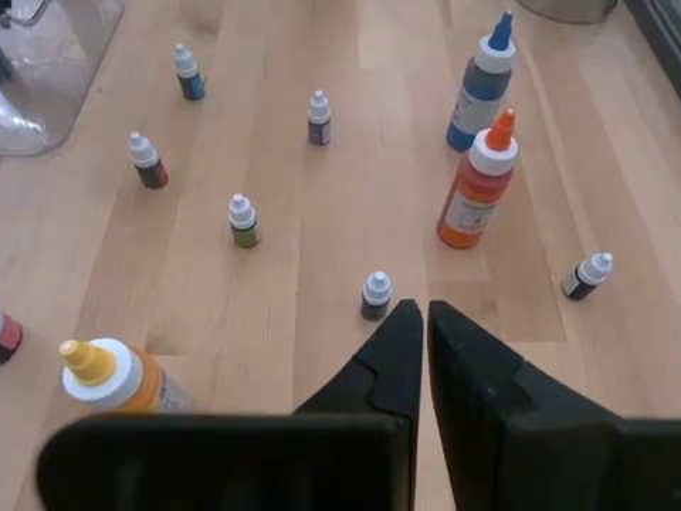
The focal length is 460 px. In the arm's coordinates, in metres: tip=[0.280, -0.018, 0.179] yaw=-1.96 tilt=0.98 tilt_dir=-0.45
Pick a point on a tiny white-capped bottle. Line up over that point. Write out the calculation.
Tiny white-capped bottle: at (186, 66)
Where the gripper would land: (362, 478)
Error right in the picture ≈ -0.158 m
Error up in the picture ≈ 0.305 m
Picture right, in the arm's axes = (cos(yaw), sin(yaw)) = (cos(-1.96), sin(-1.96)) = (-0.379, -0.925)
Picture up, in the arm's axes = (-sin(yaw), cos(yaw)) = (0.925, -0.379)
Move = error right * picture right + error up * picture up = -0.158 * (-0.379, -0.925) + 0.305 * (0.925, -0.379) = (0.342, 0.031) m
New position = tip + move = (0.280, -0.018) + (0.342, 0.031) = (0.622, 0.013) m
Length of the move = sqrt(0.342^2 + 0.031^2) = 0.343 m
Lined up to begin with (within 0.02 m)? 0.343 >= 0.02, so no
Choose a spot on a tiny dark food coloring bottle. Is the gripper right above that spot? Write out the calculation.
Tiny dark food coloring bottle: at (583, 278)
Where the gripper would land: (362, 478)
Error right in the picture ≈ 0.150 m
Error up in the picture ≈ 0.123 m
Picture right, in the arm's axes = (cos(yaw), sin(yaw)) = (cos(-1.96), sin(-1.96)) = (-0.379, -0.925)
Picture up, in the arm's axes = (-sin(yaw), cos(yaw)) = (0.925, -0.379)
Move = error right * picture right + error up * picture up = 0.150 * (-0.379, -0.925) + 0.123 * (0.925, -0.379) = (0.057, -0.185) m
New position = tip + move = (0.280, -0.018) + (0.057, -0.185) = (0.337, -0.203) m
Length of the move = sqrt(0.057^2 + (-0.185)^2) = 0.194 m
Lined up (within 0.02 m)? 0.194 >= 0.02, so no
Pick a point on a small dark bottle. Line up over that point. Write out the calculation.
Small dark bottle: at (145, 156)
Where the gripper would land: (362, 478)
Error right in the picture ≈ -0.164 m
Error up in the picture ≈ 0.201 m
Picture right, in the arm's axes = (cos(yaw), sin(yaw)) = (cos(-1.96), sin(-1.96)) = (-0.379, -0.925)
Picture up, in the arm's axes = (-sin(yaw), cos(yaw)) = (0.925, -0.379)
Move = error right * picture right + error up * picture up = -0.164 * (-0.379, -0.925) + 0.201 * (0.925, -0.379) = (0.248, 0.076) m
New position = tip + move = (0.280, -0.018) + (0.248, 0.076) = (0.528, 0.058) m
Length of the move = sqrt(0.248^2 + 0.076^2) = 0.259 m
Lined up to begin with (within 0.02 m)? 0.259 >= 0.02, so no
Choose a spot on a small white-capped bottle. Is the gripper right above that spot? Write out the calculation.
Small white-capped bottle: at (319, 105)
Where the gripper would land: (362, 478)
Error right in the picture ≈ -0.043 m
Error up in the picture ≈ 0.260 m
Picture right, in the arm's axes = (cos(yaw), sin(yaw)) = (cos(-1.96), sin(-1.96)) = (-0.379, -0.925)
Picture up, in the arm's axes = (-sin(yaw), cos(yaw)) = (0.925, -0.379)
Move = error right * picture right + error up * picture up = -0.043 * (-0.379, -0.925) + 0.260 * (0.925, -0.379) = (0.257, -0.059) m
New position = tip + move = (0.280, -0.018) + (0.257, -0.059) = (0.537, -0.077) m
Length of the move = sqrt(0.257^2 + (-0.059)^2) = 0.264 m
Lined up (within 0.02 m)? 0.264 >= 0.02, so no
